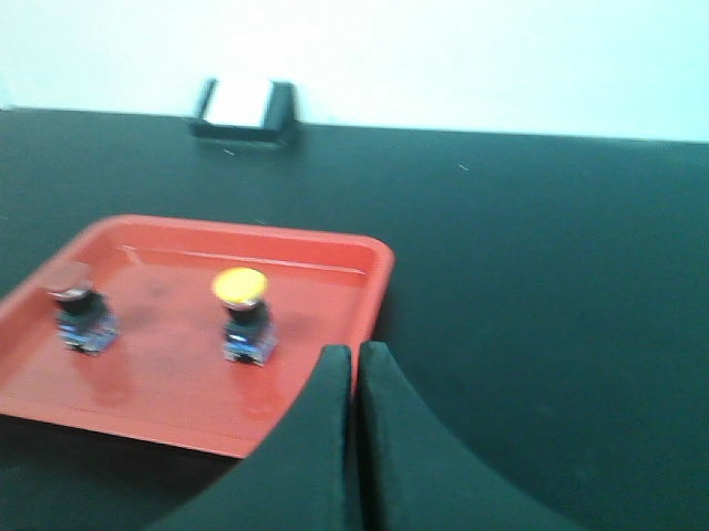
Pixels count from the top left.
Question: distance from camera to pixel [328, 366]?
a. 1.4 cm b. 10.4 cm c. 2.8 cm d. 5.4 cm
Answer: b.

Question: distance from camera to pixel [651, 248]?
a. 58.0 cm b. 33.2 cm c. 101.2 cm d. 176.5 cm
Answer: a.

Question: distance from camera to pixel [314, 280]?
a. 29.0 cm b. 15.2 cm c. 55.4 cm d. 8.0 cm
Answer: c.

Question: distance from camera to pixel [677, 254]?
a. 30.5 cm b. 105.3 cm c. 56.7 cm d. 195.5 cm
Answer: c.

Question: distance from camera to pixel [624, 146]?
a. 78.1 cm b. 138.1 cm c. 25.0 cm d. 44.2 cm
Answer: a.

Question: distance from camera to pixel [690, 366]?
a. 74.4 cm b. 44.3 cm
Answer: b.

